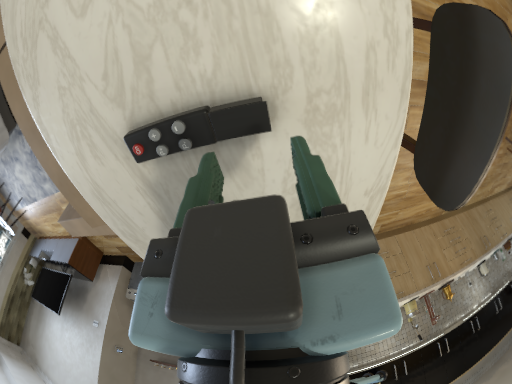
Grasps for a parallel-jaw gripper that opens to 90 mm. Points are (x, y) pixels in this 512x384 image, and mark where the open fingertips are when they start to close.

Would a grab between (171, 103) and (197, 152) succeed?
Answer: Yes

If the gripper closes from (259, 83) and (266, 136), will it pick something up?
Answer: No

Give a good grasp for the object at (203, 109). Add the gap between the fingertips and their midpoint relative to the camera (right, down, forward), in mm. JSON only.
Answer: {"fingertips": [[182, 102], [200, 149]], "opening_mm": 70, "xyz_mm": [-81, -82, 235]}

